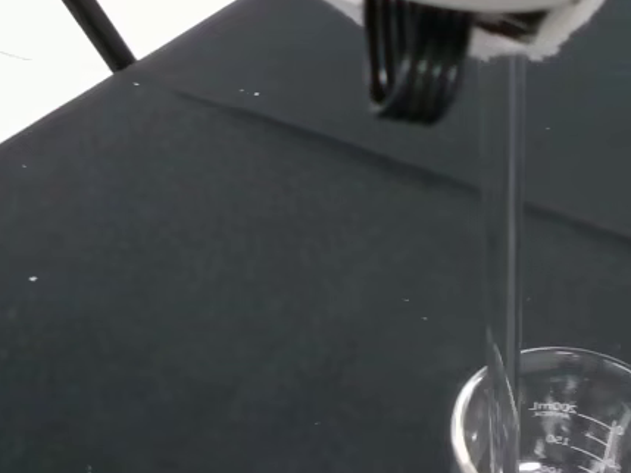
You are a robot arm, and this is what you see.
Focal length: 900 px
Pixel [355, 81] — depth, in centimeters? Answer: Approximately 59.4 cm.
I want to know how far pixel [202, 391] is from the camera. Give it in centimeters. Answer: Approximately 39.6 cm.
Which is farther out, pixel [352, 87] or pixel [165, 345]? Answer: Pixel [352, 87].
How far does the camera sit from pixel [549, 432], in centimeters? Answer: Approximately 29.8 cm.
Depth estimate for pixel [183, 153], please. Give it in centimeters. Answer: Approximately 53.7 cm.
